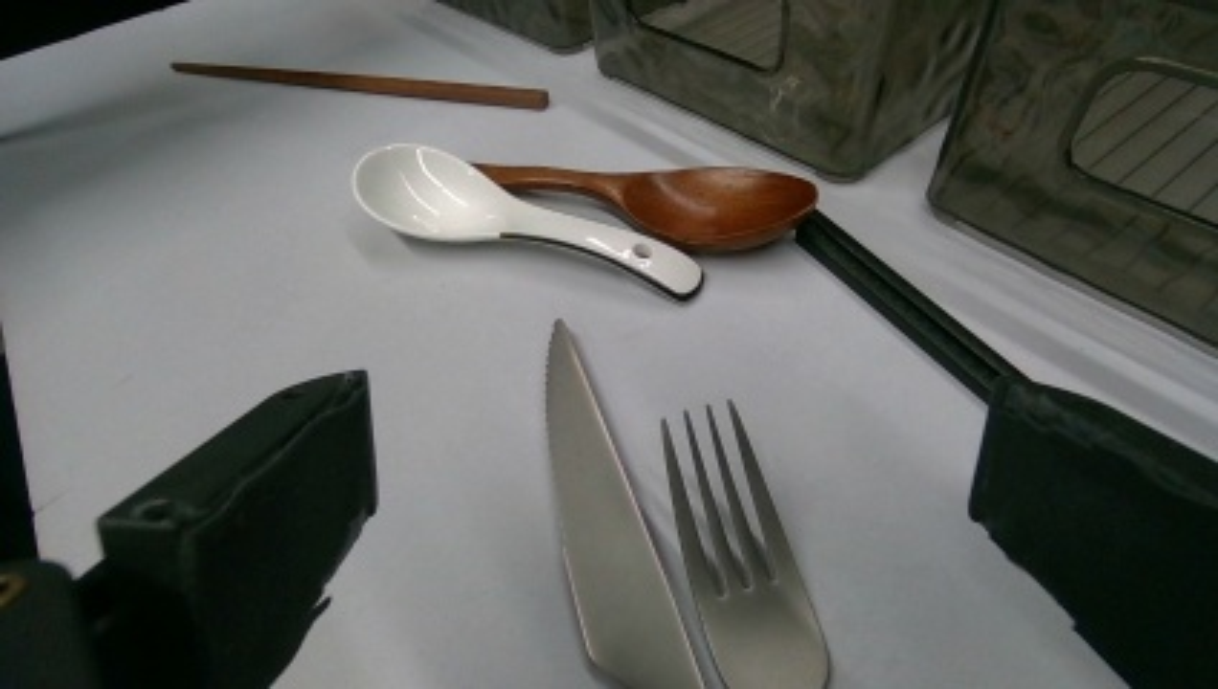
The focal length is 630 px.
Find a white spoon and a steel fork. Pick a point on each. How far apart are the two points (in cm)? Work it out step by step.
White spoon: at (423, 193), depth ~ 23.2 cm
Steel fork: at (751, 595), depth ~ 13.4 cm
Offset in the image plane ~ 14.9 cm
Depth offset = 23.2 - 13.4 = 9.8 cm
Total distance = sqrt(offset in the image plane**2 + depth offset**2) = sqrt(14.9**2 + 9.8**2) = 17.8 cm
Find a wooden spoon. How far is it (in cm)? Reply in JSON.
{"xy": [713, 208], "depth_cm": 20.4}
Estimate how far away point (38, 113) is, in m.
0.356
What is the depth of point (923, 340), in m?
0.173
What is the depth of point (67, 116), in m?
0.350
